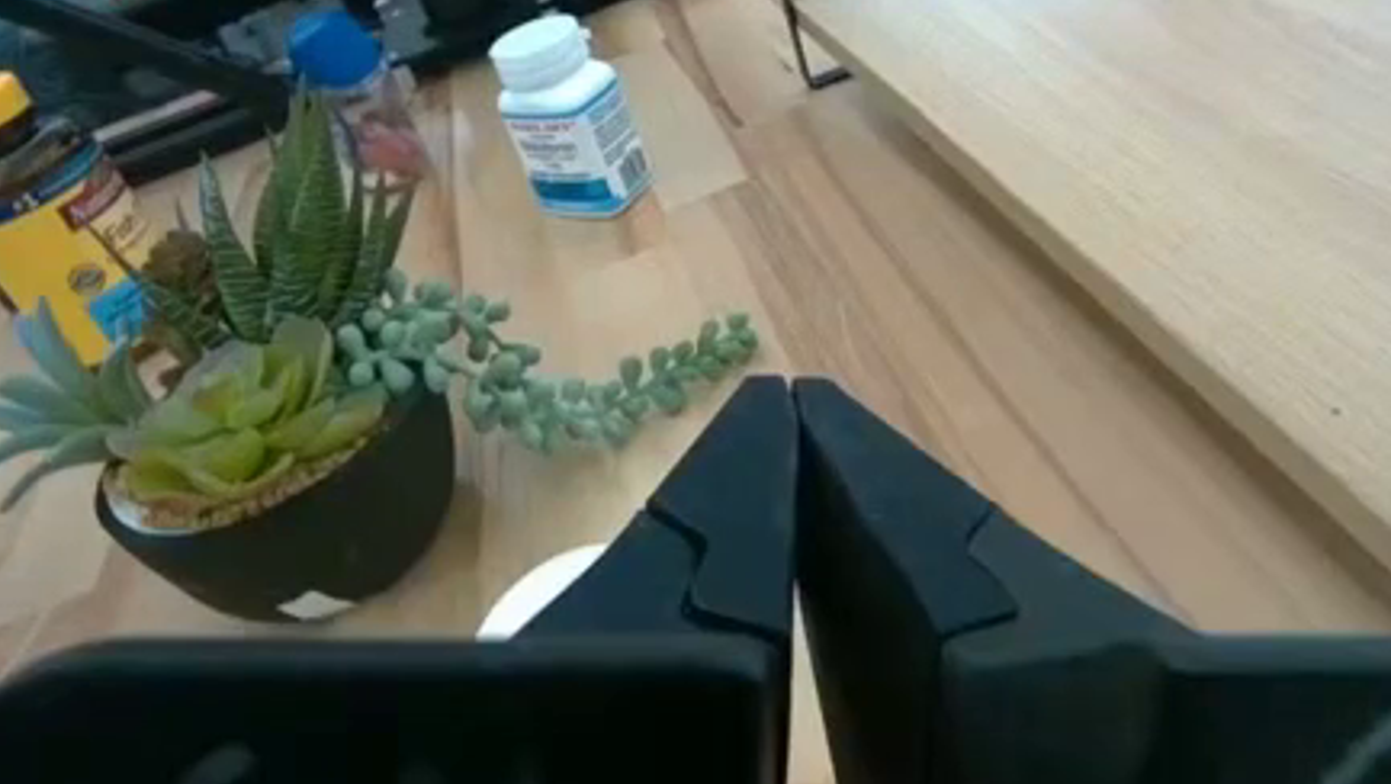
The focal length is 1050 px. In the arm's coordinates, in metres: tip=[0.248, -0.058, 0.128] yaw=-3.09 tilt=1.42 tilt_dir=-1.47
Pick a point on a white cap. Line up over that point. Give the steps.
White cap: pixel (547, 49)
Spot straight below the gripper: below the image
Error right in the image ≈ -0.095 m
Error up in the image ≈ 0.333 m
Image right, in the arm's axes = (cos(yaw), sin(yaw)) = (cos(-3.09), sin(-3.09)) = (-0.999, -0.052)
Image up, in the arm's axes = (-sin(yaw), cos(yaw)) = (0.052, -0.999)
Move = error right · image right + error up · image up = -0.095 · (-0.999, -0.052) + 0.333 · (0.052, -0.999) = (0.112, -0.328) m
New position = tip + move = (0.248, -0.058) + (0.112, -0.328) = (0.360, -0.386) m
Length of the move = √(0.112² + (-0.328)²) = 0.347 m
Lined up before moving (within 0.02 m)? 0.347 ≥ 0.02, so no
